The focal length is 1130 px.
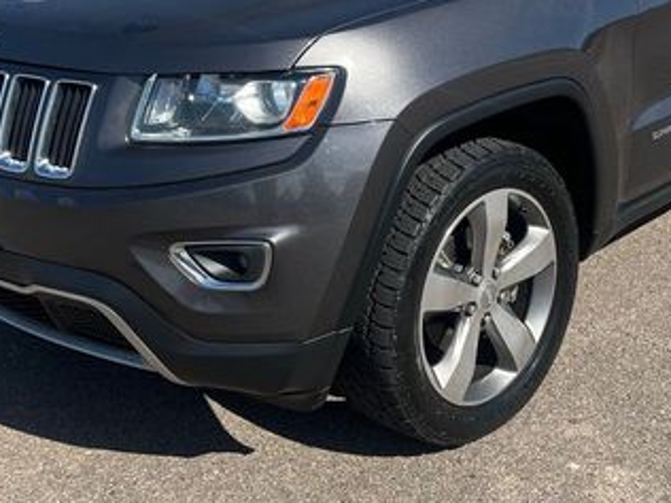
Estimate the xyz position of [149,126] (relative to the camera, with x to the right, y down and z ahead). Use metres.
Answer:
(-0.41, -0.28, 2.55)

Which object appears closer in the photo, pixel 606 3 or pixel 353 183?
pixel 353 183

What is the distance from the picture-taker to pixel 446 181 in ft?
9.06

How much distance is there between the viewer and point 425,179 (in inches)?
108

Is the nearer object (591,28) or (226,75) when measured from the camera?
(226,75)

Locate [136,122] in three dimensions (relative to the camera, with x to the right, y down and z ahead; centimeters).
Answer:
(-44, -29, 255)

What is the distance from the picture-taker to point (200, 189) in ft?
8.17

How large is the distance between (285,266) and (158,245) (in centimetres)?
29

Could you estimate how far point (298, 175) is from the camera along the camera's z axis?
2487 millimetres

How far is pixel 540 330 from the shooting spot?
10.7 ft

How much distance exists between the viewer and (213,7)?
269 centimetres

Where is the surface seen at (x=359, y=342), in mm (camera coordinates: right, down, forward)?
(60, 221, 2766)

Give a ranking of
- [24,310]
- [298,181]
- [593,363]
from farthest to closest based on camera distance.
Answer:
1. [593,363]
2. [24,310]
3. [298,181]

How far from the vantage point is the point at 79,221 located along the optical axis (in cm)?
259

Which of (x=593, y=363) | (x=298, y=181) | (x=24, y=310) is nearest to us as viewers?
(x=298, y=181)

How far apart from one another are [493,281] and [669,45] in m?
1.03

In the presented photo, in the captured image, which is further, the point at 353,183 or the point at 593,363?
the point at 593,363

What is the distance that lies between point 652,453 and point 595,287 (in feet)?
3.79

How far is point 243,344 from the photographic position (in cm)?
262

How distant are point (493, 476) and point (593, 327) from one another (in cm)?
101

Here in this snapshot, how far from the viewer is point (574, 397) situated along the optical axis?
340cm

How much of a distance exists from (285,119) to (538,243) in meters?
0.98

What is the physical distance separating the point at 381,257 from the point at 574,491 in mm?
822
